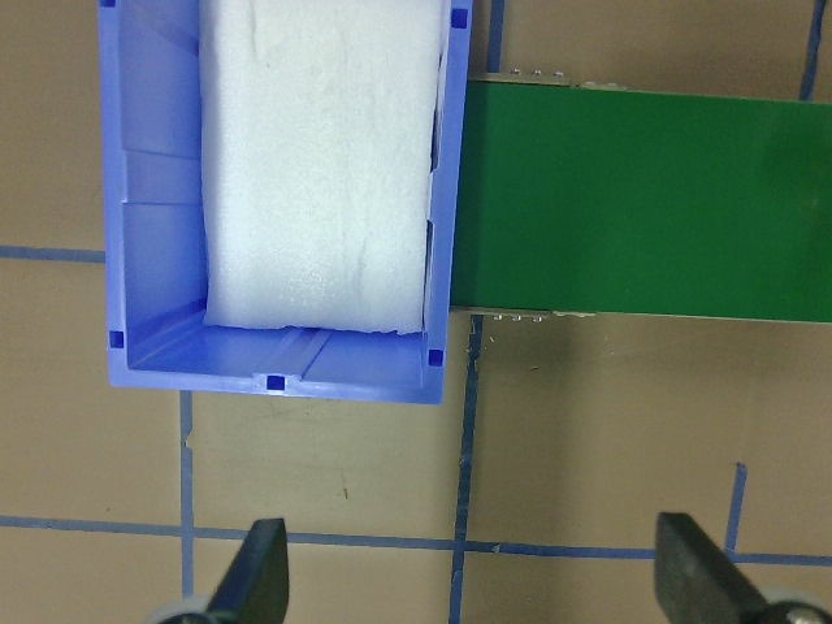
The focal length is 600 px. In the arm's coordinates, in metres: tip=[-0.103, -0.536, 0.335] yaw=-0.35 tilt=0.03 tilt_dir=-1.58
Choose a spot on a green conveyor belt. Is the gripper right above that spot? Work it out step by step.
Green conveyor belt: at (607, 200)
Where the gripper would land: (439, 361)
Error right in the picture ≈ 0.118 m
Error up in the picture ≈ 0.095 m
Picture right, in the arm's axes = (cos(yaw), sin(yaw)) = (cos(-0.35), sin(-0.35)) = (0.939, -0.343)
Picture up, in the arm's axes = (-sin(yaw), cos(yaw)) = (0.343, 0.939)
Move = error right · picture right + error up · picture up = 0.118 · (0.939, -0.343) + 0.095 · (0.343, 0.939) = (0.143, 0.049) m
Target = tip + move = (-0.103, -0.536) + (0.143, 0.049) = (0.040, -0.487) m
Distance to move = √(0.143² + 0.049²) = 0.151 m
Lined up (within 0.02 m)? 0.151 ≥ 0.02, so no
